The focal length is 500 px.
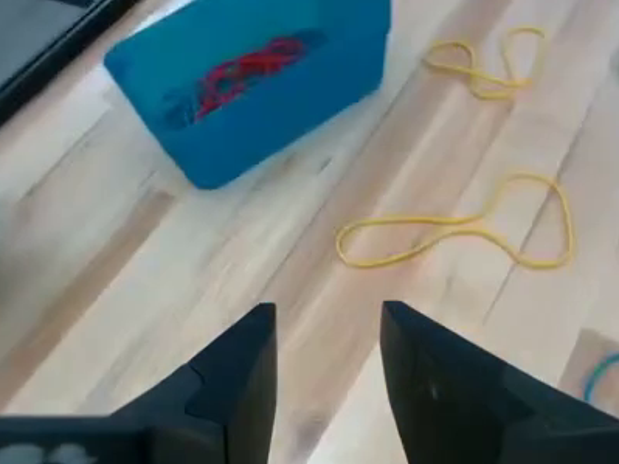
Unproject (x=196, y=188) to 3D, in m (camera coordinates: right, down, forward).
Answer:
(-0.084, -0.032, 0.367)

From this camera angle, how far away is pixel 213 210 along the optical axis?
1.158ft

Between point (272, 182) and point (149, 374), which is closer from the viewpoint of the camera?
point (149, 374)

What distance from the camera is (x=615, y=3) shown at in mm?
391

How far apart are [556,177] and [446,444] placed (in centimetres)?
28.1

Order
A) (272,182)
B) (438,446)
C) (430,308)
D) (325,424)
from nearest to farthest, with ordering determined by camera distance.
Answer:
(438,446), (325,424), (430,308), (272,182)

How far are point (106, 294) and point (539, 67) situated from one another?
0.34 m

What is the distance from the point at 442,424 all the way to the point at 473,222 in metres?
0.25

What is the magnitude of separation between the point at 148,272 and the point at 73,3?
249.9 cm

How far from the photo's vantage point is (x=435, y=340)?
8.6cm

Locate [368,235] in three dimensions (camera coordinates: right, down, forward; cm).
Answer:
(3.6, 0.2, 31.8)

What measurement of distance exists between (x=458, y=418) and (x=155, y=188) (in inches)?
13.32

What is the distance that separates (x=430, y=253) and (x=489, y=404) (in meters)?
0.24

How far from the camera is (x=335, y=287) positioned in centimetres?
30.2

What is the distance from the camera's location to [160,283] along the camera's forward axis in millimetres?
327

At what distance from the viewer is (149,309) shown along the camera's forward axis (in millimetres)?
317

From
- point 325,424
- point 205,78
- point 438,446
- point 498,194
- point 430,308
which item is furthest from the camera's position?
point 205,78

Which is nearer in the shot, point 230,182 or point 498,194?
point 498,194

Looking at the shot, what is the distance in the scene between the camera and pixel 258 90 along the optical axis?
31.3cm

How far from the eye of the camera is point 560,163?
0.32m

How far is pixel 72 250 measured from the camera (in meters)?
0.36

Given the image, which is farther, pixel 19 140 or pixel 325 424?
pixel 19 140

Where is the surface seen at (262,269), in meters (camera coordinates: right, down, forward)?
(-0.030, 0.024, 0.318)
